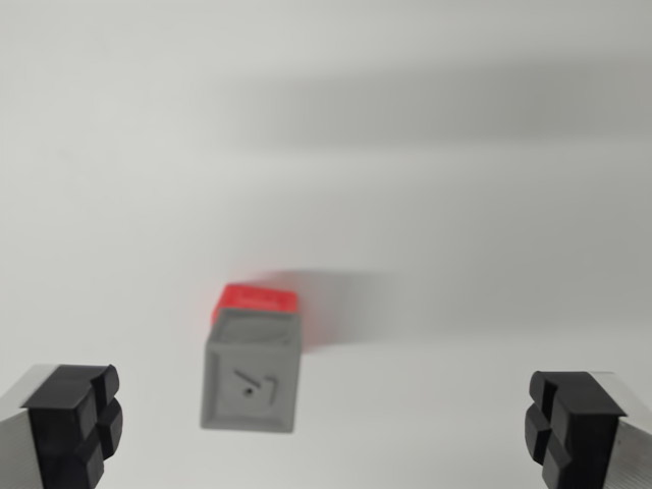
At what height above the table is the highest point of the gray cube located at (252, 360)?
11.0 cm

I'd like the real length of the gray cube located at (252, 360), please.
7.3 cm

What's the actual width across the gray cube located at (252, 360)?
5.1 cm

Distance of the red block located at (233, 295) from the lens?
36.7 cm

